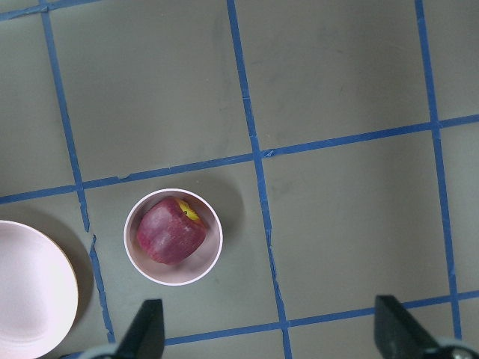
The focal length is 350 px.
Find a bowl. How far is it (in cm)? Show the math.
Location: (195, 265)
Opposite edges: (123, 237), (222, 237)
Size in pixels = 222 − 123 = 99 px
Actual size ≈ 12.1 cm
Depth = focal length × actual size ÷ size in pixels = 350 × 12.1 ÷ 99 = 42.8 cm
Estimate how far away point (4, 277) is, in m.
0.478
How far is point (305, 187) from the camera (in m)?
0.462
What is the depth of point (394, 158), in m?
0.456
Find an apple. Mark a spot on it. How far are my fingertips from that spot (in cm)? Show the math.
Where the fingertips would meet: at (266, 305), depth ≈ 16.0 cm
Apple: at (172, 231), depth ≈ 41.4 cm
Ahead = object depth − fingertip depth = 41.4 − 16.0 = 25.4 cm
Right of the fingertips ≈ -9.3 cm
Down from the fingertips ≈ 0.3 cm
Straight-line distance = √(ahead² + right² + down²) = √(25.4² + (-9.3)² + 0.3²) = 27.1 cm
